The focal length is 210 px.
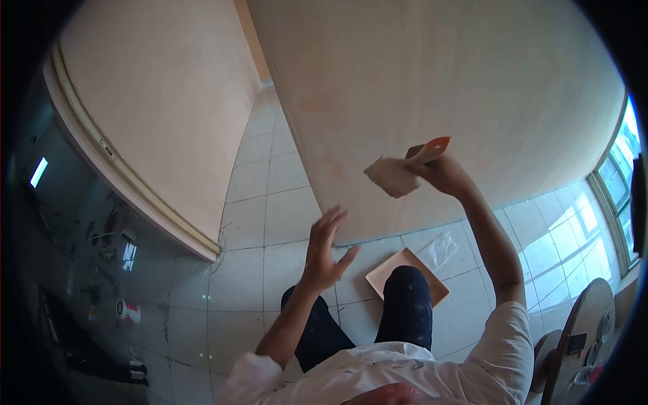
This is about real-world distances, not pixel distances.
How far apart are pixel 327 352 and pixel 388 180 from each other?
0.559 meters

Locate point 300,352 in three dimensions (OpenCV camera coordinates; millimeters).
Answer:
(-95, 474, 547)

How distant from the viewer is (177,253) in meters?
1.157

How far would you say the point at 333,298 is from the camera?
95.7 cm

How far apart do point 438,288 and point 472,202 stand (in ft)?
2.636

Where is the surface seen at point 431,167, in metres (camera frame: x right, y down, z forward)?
(0.170, -0.063, 0.316)

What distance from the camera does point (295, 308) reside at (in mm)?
387

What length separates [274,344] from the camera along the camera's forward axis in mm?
385

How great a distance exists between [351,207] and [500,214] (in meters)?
1.036

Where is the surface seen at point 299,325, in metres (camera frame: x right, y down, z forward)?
(-0.066, 0.261, 0.397)

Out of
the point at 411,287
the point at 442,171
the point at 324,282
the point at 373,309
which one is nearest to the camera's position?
the point at 442,171

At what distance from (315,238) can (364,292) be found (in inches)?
25.63

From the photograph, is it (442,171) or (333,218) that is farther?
(333,218)

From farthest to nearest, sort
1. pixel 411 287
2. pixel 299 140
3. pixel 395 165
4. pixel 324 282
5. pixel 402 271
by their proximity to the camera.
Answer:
pixel 402 271 > pixel 411 287 > pixel 299 140 > pixel 324 282 > pixel 395 165

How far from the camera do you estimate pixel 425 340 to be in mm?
493

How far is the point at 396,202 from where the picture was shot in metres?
0.864

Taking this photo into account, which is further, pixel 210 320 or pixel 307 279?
pixel 210 320

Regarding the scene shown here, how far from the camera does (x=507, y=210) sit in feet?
3.294

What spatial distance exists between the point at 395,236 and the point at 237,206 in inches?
41.51

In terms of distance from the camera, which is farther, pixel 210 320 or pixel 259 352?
pixel 210 320

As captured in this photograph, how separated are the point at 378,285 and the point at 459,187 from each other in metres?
0.722

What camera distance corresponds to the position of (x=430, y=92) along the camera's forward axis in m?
0.421

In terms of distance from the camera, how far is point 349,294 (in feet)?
3.089
